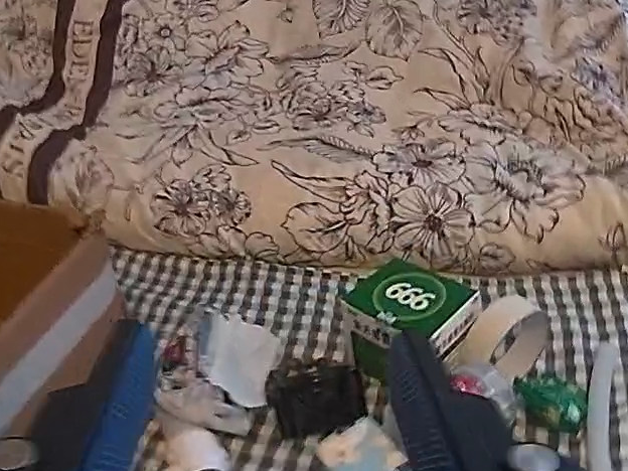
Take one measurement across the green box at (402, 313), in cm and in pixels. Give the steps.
Physical size ≈ 10.6 cm
Endpoints: (349, 335), (468, 287)
Size in the image = sqrt((468 - 349)^2 + (335 - 287)^2) = 128 px
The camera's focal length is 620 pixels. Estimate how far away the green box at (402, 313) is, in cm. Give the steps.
Depth = focal length * physical size / size in the image = 620 * 10.6 / 128 = 51.3 cm
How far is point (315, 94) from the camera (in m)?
0.797
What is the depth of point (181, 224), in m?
0.677
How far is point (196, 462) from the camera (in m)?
0.408
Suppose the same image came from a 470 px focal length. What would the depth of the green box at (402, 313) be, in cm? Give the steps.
Depth = focal length * physical size / size in the image = 470 * 10.6 / 128 = 38.9 cm
